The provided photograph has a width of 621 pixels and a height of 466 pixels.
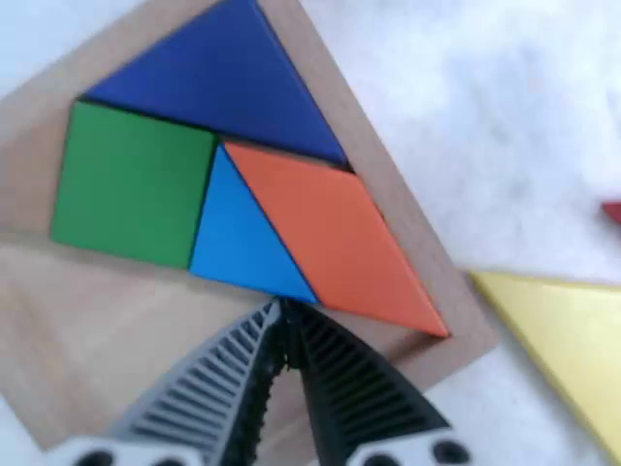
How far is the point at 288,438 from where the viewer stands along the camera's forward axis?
0.418ft

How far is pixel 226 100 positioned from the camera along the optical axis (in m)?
0.111

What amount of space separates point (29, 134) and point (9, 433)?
0.087m

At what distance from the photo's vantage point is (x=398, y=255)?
0.116 metres

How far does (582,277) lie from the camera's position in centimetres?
12.6

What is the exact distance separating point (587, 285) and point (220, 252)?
10.1cm

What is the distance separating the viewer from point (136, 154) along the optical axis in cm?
11.3

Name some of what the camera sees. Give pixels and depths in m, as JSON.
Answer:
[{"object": "green square", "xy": [131, 184], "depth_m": 0.114}, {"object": "square wooden tray", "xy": [68, 319], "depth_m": 0.124}, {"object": "dark blue triangle", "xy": [229, 82], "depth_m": 0.110}, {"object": "orange parallelogram", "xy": [330, 228], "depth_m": 0.115}, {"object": "light blue triangle", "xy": [239, 239], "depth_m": 0.115}]

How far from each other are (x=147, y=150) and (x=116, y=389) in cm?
6.9

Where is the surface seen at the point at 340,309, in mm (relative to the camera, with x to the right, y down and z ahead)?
(8, 20, 118)

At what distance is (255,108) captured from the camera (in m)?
0.111

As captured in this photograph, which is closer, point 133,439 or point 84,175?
point 133,439

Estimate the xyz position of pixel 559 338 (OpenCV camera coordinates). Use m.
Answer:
(0.069, 0.029, 0.121)

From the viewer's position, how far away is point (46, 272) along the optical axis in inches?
4.84

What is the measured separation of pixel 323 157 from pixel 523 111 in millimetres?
58

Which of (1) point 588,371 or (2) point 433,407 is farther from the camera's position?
(1) point 588,371

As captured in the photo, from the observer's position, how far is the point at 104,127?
0.112 meters
